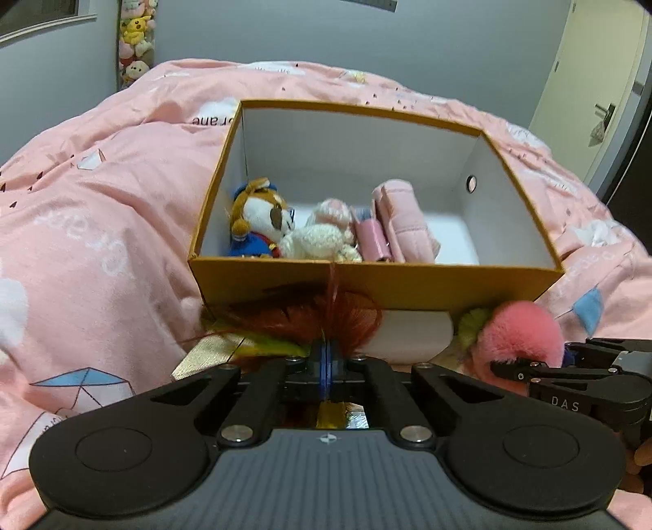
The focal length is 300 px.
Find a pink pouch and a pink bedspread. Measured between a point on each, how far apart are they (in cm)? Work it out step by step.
Pink pouch: pixel (404, 220), depth ≈ 25.1 cm
Pink bedspread: pixel (102, 224), depth ≈ 15.9 cm
Gap in the image plane ≈ 21.5 cm
Depth gap = 25.1 - 15.9 = 9.2 cm
Straight-line distance = √(gap in the image plane² + depth gap²) = √(21.5² + 9.2²) = 23.4 cm
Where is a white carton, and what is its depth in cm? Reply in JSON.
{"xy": [408, 338], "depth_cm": 23.2}
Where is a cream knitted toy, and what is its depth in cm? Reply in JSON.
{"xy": [322, 241], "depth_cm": 23.8}
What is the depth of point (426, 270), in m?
0.198
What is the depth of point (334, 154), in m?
0.355
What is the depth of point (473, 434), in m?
0.054
